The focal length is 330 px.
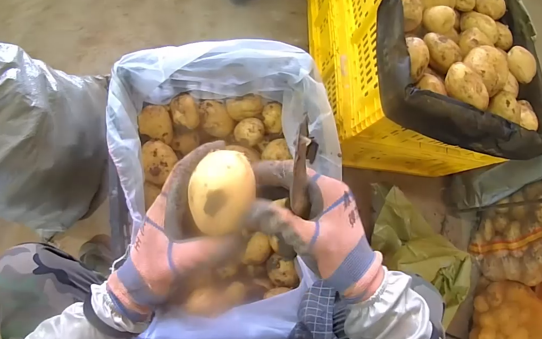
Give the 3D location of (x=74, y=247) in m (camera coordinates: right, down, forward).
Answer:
(-0.486, 0.184, 0.691)

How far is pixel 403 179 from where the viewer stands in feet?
2.877

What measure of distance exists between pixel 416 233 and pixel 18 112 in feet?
2.752

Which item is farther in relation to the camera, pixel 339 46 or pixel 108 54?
pixel 108 54

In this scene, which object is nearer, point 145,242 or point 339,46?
point 145,242

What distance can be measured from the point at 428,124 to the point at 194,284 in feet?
1.694

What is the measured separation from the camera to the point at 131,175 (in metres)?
0.493

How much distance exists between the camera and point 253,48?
0.517m

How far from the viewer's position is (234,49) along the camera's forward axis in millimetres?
514

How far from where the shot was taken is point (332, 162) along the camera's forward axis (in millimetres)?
536

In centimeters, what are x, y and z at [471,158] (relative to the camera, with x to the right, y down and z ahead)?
(44.5, -3.6, 62.8)

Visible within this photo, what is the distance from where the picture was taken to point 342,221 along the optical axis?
26.6 cm

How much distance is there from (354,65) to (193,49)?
30.1cm

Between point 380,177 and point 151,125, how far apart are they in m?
0.582

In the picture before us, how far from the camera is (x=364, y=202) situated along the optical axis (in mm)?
831

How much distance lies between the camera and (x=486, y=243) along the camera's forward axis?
0.790 meters

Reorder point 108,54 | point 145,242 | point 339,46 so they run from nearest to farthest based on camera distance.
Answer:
1. point 145,242
2. point 339,46
3. point 108,54

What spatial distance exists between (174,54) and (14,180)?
0.336m

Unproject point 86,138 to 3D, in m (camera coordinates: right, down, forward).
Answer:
(-0.364, -0.071, 0.579)

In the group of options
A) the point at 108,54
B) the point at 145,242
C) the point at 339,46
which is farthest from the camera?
the point at 108,54

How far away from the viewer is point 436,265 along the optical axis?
0.681 m

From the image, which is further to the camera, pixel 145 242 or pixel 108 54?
pixel 108 54

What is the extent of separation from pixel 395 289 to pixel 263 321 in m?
0.284
